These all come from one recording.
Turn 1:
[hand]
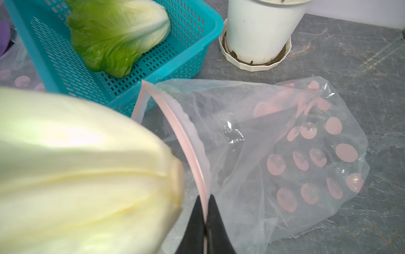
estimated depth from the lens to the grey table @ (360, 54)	13 inches
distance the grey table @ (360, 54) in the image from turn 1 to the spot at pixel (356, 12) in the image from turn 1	5 inches
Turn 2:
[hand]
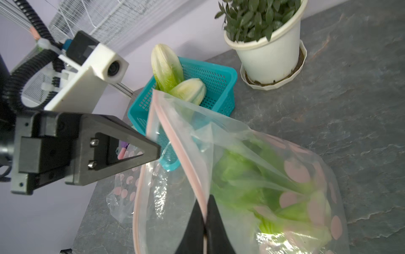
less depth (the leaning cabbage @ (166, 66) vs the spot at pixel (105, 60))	the spot at pixel (105, 60)
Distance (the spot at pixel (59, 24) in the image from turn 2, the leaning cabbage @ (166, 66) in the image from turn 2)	17 inches
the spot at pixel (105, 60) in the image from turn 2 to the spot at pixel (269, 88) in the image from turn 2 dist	14 inches
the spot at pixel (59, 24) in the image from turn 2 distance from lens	20 inches
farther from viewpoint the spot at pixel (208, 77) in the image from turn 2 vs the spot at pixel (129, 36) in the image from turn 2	the spot at pixel (129, 36) in the image from turn 2
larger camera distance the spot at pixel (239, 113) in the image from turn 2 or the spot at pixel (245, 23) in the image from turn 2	the spot at pixel (239, 113) in the image from turn 2
